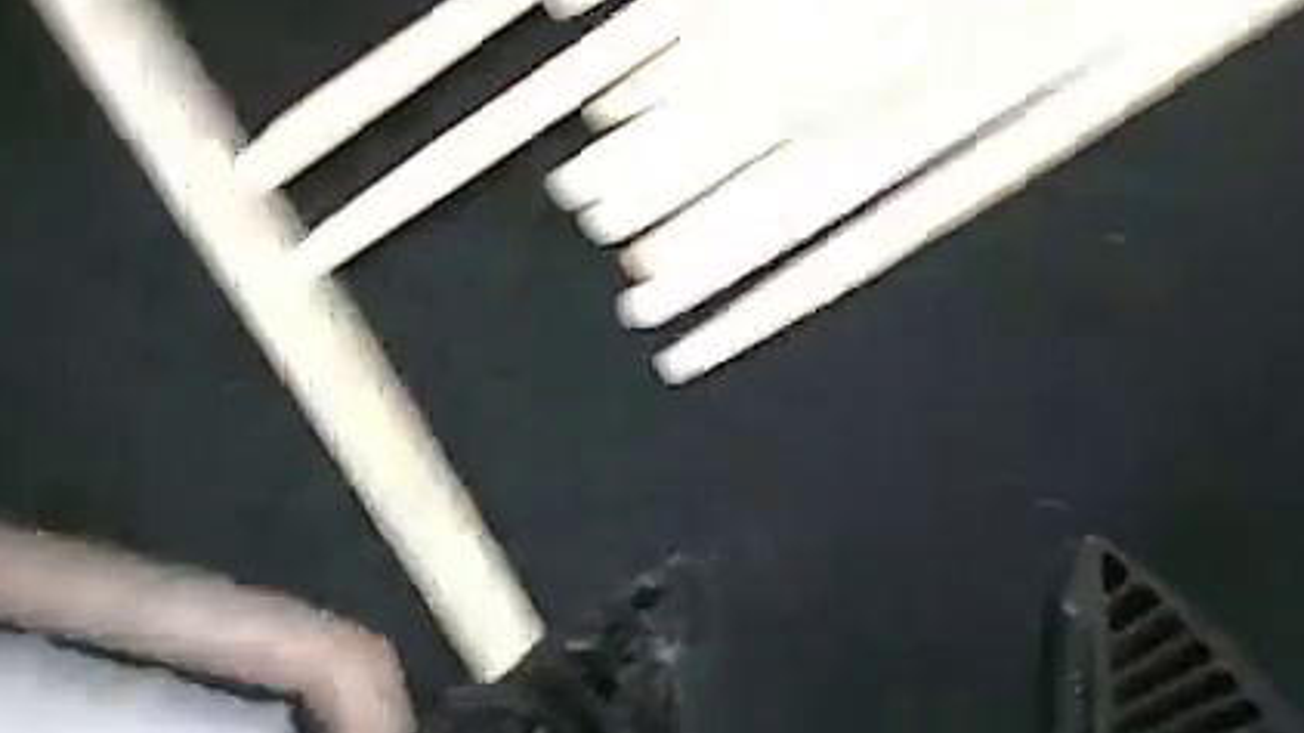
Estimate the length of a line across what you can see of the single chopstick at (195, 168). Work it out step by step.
Physical size ≈ 1.3 cm
Opposite edges: (159, 193), (239, 140)
Size in pixels = √((239 - 159)² + (193 - 140)²) = 96 px
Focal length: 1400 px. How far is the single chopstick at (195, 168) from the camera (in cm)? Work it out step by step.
Depth = focal length · physical size / size in pixels = 1400 · 1.3 / 96 = 19.0 cm
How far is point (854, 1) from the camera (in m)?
0.185
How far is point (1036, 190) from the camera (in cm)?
19.6
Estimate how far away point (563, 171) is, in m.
0.185
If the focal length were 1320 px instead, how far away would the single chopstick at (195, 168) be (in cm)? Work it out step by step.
Depth = focal length · physical size / size in pixels = 1320 · 1.3 / 96 = 17.9 cm
